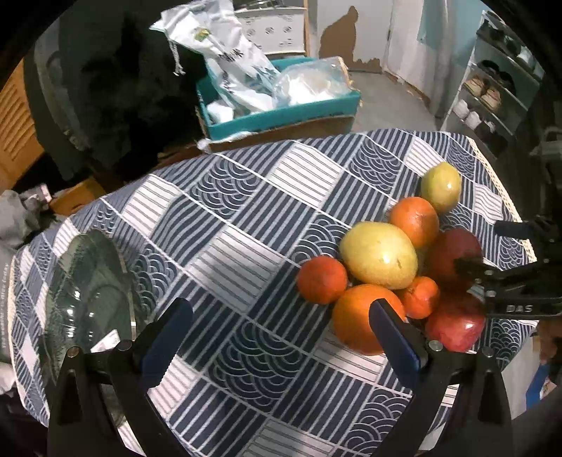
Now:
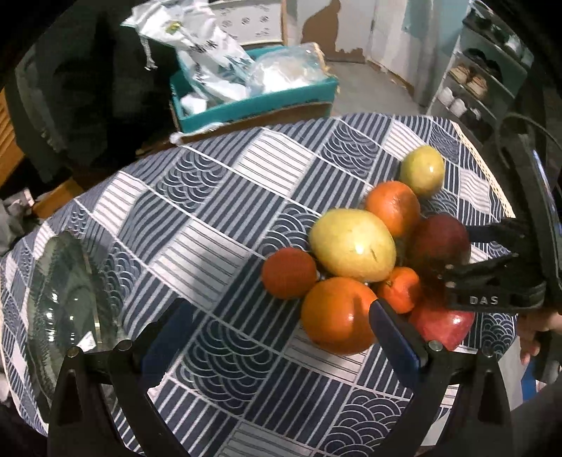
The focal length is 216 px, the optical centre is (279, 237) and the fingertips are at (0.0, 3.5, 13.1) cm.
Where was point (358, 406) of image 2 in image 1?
[378, 404]
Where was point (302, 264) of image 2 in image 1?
[334, 271]
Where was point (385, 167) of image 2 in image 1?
[406, 182]
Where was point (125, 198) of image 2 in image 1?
[158, 201]
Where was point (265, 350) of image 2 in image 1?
[295, 351]
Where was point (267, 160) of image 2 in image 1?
[299, 172]
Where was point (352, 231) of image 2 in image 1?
[380, 242]
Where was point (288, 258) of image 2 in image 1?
[321, 266]
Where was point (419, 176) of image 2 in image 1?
[438, 192]
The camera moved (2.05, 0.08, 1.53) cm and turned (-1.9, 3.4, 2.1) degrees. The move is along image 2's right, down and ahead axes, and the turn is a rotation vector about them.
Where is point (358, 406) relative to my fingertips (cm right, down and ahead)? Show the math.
In image 1: (378, 404)
Lens distortion: too large to triangulate
Estimated depth ~ 13.8 cm
Right of the camera ~ 7.0 cm
Down from the camera ~ 15.0 cm
Offset = (right, down, depth) - fingertips = (7.0, 15.0, 13.8) - (0.0, 3.5, 13.1) = (7.0, 11.5, 0.7) cm
If I closed now, would that point be between the fingertips? no
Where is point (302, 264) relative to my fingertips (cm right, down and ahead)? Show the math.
In image 1: (334, 271)
Lens distortion: too large to triangulate
Estimated depth ~ 16.9 cm
Right of the camera = (x - centre x) * depth / focal length = (302 - 279) * 16.9 / 216 = 1.8 cm
Down from the camera = (y - centre y) * depth / focal length = (264 - 237) * 16.9 / 216 = 2.1 cm
Offset = (right, down, depth) - fingertips = (1.8, 2.1, 16.9) - (0.0, 3.5, 13.1) = (1.8, -1.4, 3.8) cm
If I closed now, would that point be between the fingertips? no
